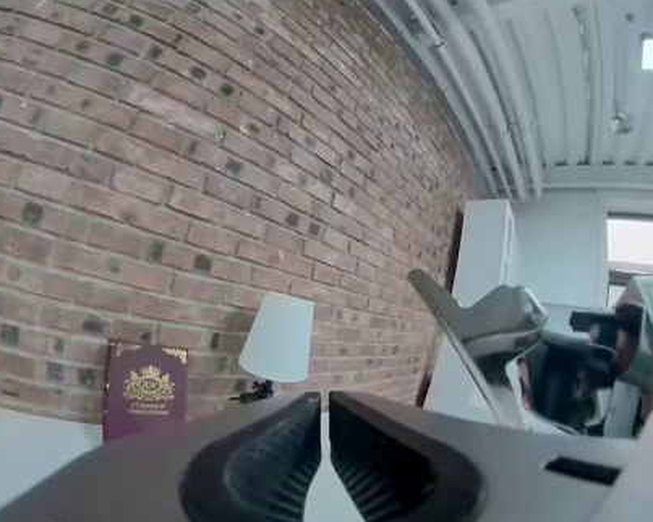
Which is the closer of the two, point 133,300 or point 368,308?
point 133,300

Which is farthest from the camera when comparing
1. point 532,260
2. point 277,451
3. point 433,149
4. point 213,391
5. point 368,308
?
point 532,260

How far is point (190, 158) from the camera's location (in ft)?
1.545

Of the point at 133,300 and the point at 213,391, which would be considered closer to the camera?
the point at 133,300

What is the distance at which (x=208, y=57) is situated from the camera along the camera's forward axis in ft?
1.499

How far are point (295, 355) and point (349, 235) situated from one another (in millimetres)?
448

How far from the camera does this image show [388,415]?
0.247ft

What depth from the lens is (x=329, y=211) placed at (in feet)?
2.453

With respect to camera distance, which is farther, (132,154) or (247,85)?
(247,85)

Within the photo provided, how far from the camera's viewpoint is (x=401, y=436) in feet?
0.205

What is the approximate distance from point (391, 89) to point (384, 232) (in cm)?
64.2

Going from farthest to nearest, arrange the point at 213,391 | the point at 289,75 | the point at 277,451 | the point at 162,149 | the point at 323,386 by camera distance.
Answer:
1. the point at 323,386
2. the point at 289,75
3. the point at 213,391
4. the point at 162,149
5. the point at 277,451

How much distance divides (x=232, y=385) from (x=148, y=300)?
0.303 metres

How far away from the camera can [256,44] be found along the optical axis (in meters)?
0.531

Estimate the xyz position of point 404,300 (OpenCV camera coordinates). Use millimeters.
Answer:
(355, 180, 1078)

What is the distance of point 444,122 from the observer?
130.8 centimetres

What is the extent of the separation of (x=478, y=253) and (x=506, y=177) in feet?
3.928

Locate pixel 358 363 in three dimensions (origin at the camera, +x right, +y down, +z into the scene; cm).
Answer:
(12.7, 40.0, 89.9)

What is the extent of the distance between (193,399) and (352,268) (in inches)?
24.24

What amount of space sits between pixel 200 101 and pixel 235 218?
11.39 inches

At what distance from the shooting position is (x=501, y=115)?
1.268m

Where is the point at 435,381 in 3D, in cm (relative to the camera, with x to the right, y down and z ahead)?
(61.4, 67.7, 122.6)

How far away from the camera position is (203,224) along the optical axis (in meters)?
0.505
